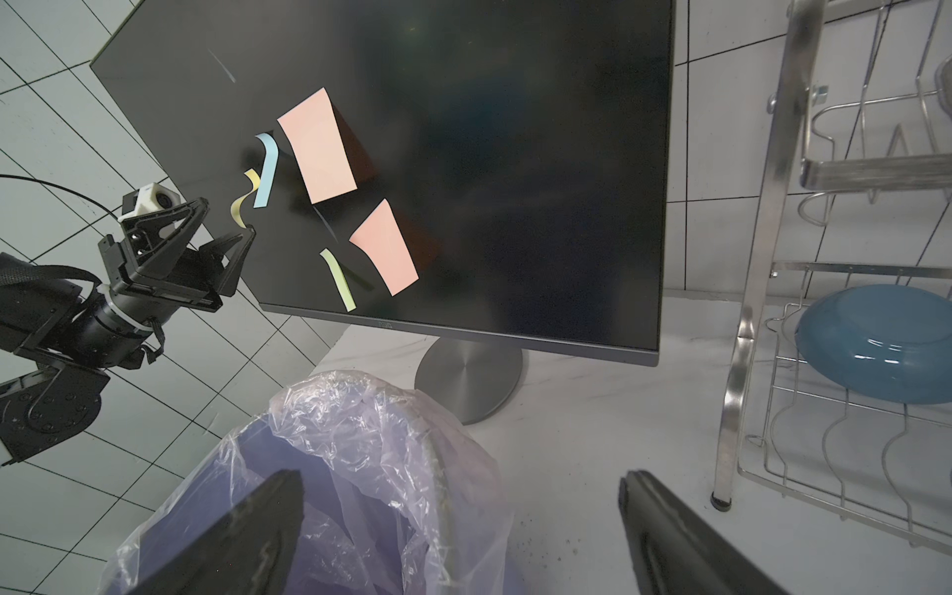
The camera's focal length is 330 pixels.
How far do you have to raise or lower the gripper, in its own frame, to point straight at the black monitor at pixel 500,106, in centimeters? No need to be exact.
Up: 10 cm
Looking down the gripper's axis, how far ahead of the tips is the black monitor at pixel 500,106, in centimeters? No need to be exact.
19 cm
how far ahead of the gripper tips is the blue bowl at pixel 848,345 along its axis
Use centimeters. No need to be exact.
19 cm
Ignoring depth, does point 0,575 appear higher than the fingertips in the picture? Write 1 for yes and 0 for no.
0
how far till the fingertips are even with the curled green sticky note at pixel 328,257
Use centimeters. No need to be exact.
32 cm
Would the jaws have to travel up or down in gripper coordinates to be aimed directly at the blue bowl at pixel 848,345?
Down
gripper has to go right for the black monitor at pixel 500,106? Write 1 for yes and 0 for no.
1
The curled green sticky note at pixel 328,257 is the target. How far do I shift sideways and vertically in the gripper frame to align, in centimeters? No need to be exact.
Left: 17 cm and down: 5 cm
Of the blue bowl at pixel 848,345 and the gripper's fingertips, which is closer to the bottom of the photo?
The gripper's fingertips
